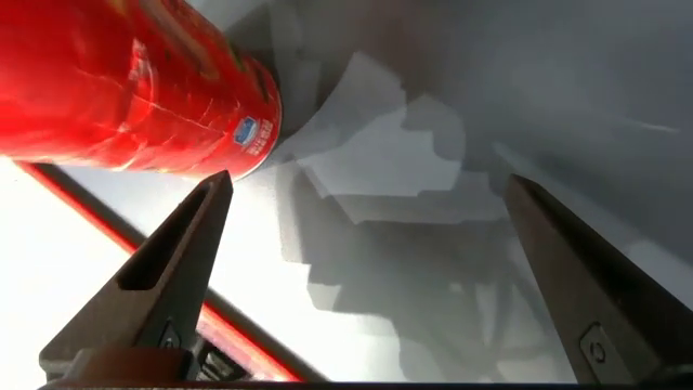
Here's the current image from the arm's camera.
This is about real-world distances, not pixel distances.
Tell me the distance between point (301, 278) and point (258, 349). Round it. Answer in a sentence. They're about 4 cm apart.
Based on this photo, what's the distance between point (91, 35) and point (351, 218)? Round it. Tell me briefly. Estimated: 14 cm.
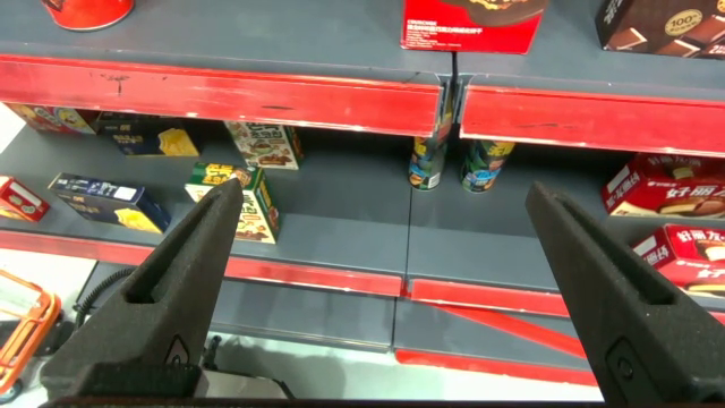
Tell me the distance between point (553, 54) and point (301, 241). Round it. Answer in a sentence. They're about 50 cm apart.
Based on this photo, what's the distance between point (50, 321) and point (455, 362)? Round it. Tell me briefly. Estimated: 115 cm.
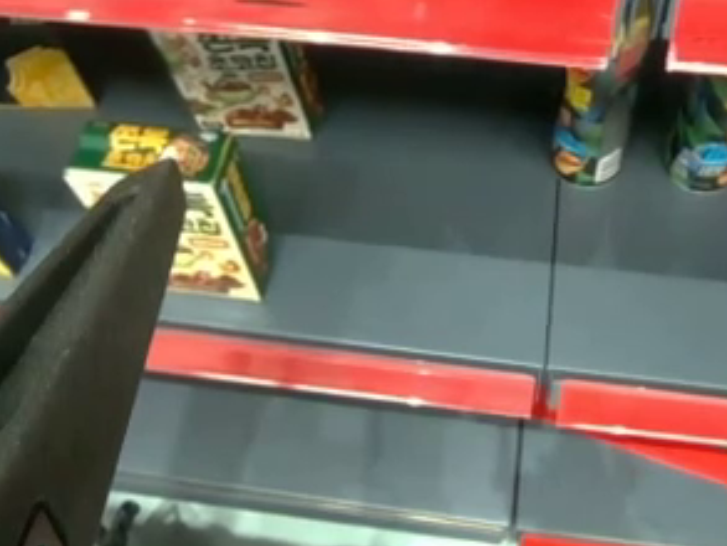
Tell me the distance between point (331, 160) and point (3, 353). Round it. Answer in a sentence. They're about 66 cm apart.
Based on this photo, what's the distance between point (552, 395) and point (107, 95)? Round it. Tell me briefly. Estimated: 51 cm.
